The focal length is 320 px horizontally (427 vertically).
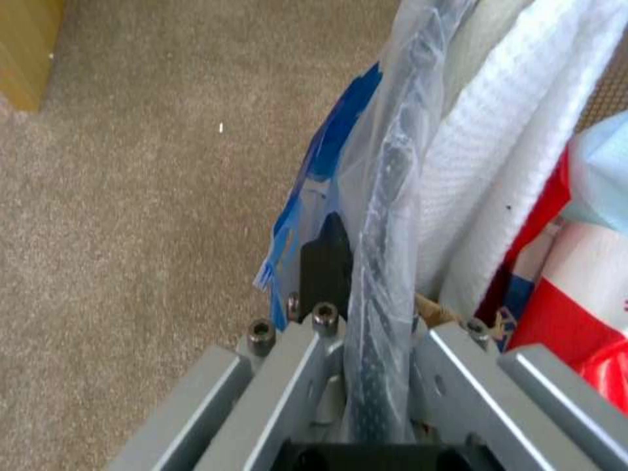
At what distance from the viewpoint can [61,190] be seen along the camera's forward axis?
0.36 metres

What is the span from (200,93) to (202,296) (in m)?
0.21

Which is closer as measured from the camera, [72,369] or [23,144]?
[72,369]

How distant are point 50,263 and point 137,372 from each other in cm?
13.2

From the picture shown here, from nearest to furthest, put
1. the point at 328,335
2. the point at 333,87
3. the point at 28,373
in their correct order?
the point at 328,335
the point at 28,373
the point at 333,87

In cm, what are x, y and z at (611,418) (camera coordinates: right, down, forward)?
(6.4, 2.9, 6.8)

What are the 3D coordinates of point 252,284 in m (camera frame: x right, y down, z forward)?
(-0.071, 0.040, 0.373)

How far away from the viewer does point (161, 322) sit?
1.130 ft

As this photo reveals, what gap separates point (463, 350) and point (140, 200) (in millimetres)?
386

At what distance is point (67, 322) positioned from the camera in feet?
1.07

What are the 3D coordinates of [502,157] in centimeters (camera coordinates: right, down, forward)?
(7.5, -2.4, 12.5)

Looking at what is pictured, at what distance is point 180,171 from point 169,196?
28 millimetres

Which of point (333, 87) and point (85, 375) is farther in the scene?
point (333, 87)

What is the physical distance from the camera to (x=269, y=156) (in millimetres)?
426

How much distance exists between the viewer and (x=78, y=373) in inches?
12.46

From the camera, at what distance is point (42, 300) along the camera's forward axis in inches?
12.95

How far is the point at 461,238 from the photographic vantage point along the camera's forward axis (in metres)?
0.14

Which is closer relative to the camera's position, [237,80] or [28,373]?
[28,373]

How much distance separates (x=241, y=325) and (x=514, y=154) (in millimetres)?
300

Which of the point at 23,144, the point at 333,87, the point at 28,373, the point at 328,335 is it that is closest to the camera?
the point at 328,335

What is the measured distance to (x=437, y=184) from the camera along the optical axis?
0.12 metres

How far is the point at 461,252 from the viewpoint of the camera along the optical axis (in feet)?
0.48

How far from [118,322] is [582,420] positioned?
0.38 metres
